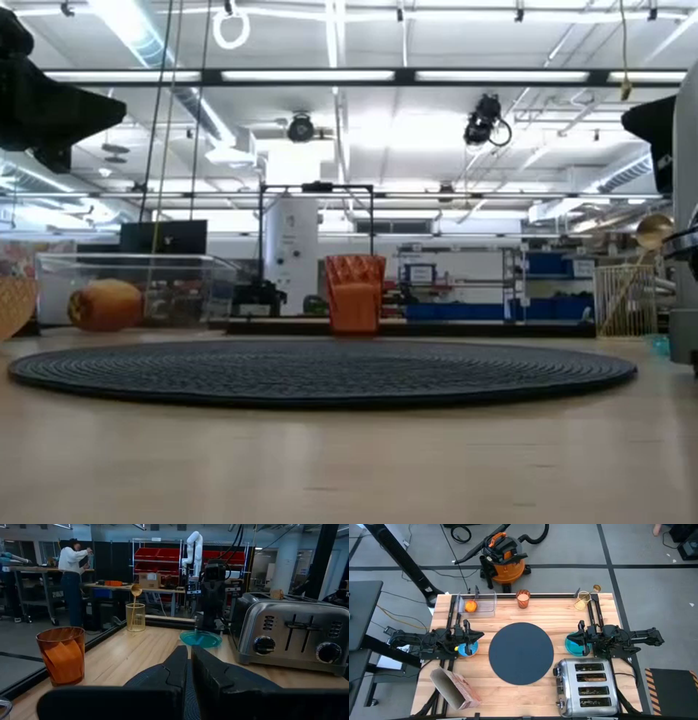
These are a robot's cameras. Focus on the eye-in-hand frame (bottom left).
Need the left-right offset of the translucent cup near (62, 655) wrt the fingertips. In m, please.

0.239 metres to the left

Vertical misalignment, gripper frame, to the translucent cup near (62, 655): how much and which way (m)?

0.124 metres down

please estimate depth for the translucent cup near (62, 655)
In m, please.

0.352 metres

